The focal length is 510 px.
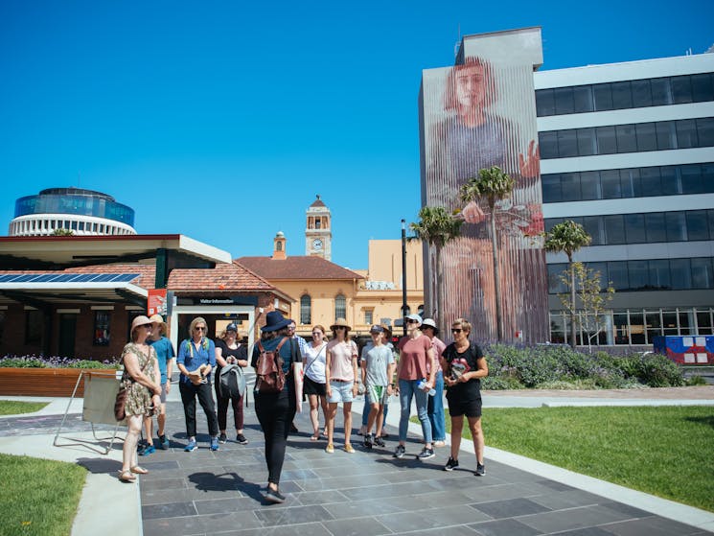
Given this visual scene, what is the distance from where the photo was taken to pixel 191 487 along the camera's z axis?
18.4ft

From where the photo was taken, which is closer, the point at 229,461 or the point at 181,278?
the point at 229,461

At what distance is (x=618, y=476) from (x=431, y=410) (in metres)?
2.83

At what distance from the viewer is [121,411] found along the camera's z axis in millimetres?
5930

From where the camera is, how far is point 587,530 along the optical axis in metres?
4.32

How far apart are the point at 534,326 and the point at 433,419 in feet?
103

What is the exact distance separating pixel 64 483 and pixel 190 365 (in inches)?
87.8

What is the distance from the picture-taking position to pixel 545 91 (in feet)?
132

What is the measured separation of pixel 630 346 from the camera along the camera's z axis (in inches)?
1416

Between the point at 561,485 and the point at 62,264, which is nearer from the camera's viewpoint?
the point at 561,485

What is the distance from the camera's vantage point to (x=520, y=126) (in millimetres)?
39656

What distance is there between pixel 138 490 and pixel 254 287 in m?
22.2

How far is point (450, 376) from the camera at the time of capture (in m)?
6.22

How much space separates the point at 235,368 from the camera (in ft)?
25.1

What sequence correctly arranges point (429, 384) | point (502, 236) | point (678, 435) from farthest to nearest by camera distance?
point (502, 236) → point (678, 435) → point (429, 384)

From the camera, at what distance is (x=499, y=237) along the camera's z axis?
127 ft

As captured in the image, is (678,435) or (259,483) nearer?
(259,483)

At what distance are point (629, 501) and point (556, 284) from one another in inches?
1400

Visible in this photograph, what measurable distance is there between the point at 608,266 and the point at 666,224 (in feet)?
17.1

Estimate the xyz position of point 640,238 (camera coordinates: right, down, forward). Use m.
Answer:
(21.17, -2.22, 37.97)

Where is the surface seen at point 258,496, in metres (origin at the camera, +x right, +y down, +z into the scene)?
(-1.03, 2.37, 5.29)

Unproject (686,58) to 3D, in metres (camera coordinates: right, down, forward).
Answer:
(24.84, -15.82, 38.34)

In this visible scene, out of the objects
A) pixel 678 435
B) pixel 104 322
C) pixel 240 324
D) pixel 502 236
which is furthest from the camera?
pixel 240 324
